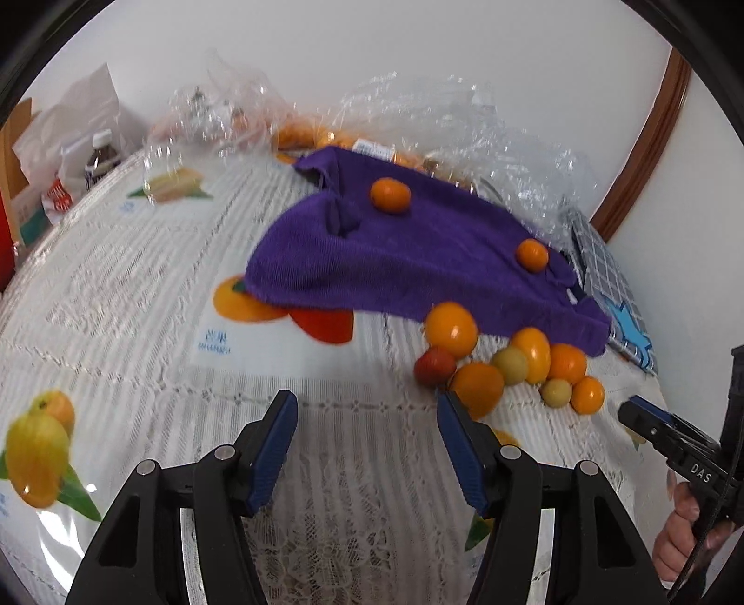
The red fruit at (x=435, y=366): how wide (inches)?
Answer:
To grasp the red fruit at (x=435, y=366), the gripper must open about 0.8 inches.
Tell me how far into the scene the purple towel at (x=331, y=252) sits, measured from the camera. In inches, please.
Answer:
The range from the camera to the purple towel at (x=331, y=252) is 6.0 inches.
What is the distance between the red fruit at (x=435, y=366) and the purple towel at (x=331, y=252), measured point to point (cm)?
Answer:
From the red fruit at (x=435, y=366) to the purple towel at (x=331, y=252) it is 8.3 centimeters.
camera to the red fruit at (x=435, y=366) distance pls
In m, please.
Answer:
The camera sees the red fruit at (x=435, y=366) at a depth of 0.148 meters.
